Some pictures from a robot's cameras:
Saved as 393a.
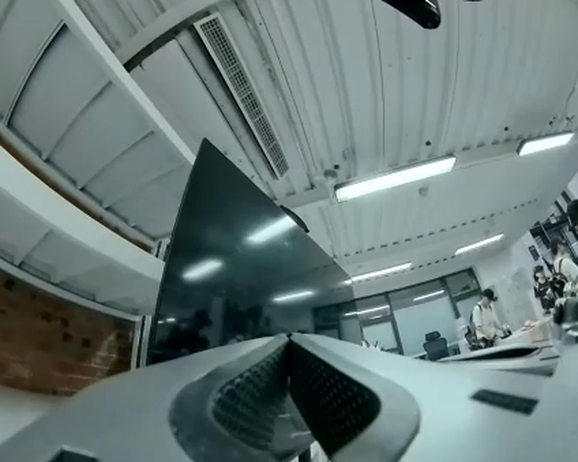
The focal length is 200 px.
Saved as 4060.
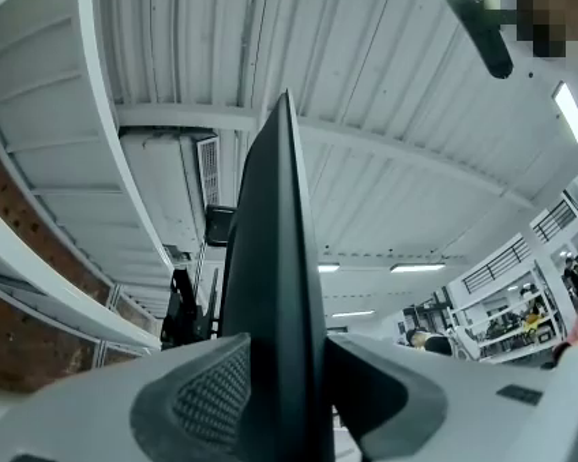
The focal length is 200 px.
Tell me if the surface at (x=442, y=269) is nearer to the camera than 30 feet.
Yes.

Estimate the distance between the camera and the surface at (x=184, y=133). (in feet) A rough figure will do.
4

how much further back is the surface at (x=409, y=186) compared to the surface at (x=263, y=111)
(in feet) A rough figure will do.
3

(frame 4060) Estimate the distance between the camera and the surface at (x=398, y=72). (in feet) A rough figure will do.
4

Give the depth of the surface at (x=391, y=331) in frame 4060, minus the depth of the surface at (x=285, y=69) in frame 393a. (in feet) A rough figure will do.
15

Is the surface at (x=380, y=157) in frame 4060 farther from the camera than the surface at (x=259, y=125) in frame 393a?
Yes.

